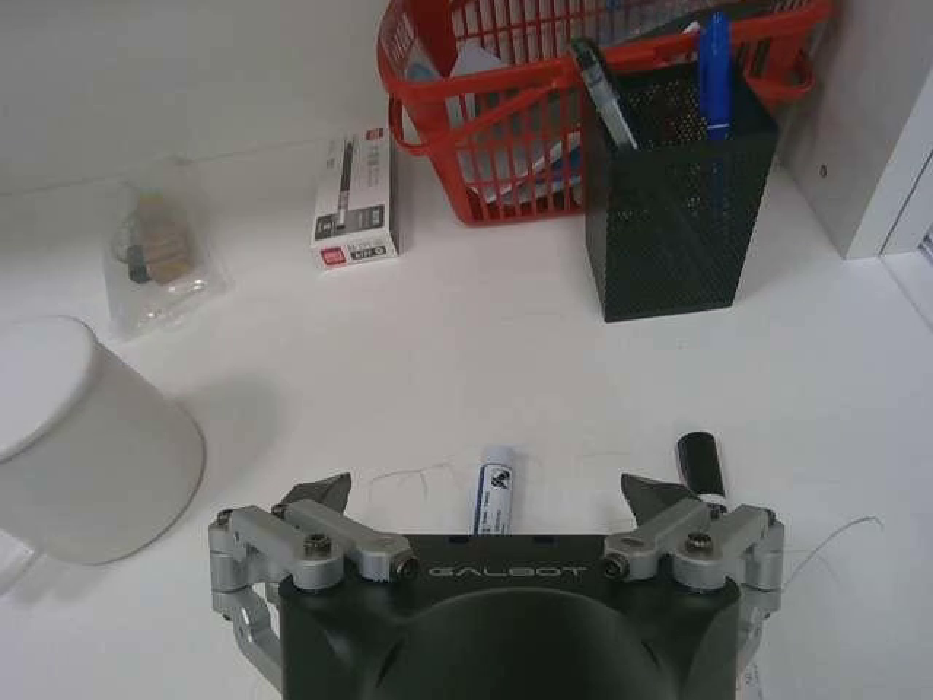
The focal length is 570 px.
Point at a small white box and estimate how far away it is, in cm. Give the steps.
Position in the image: (359, 200)
Opposite edges: (315, 200), (393, 196)
Apparent size = √((393 - 315)² + (200 - 196)²) = 78 px
Actual size ≈ 5.9 cm
Depth = focal length · actual size / apparent size = 570 · 5.9 / 78 = 43.1 cm
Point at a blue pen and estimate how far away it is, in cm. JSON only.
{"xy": [715, 85], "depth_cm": 27.3}
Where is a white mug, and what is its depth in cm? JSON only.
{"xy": [80, 438], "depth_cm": 24.0}
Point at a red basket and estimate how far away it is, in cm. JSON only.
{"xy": [481, 133], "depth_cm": 32.9}
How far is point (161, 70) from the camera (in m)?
0.469
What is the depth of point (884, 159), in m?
0.278
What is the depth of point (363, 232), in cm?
38.3
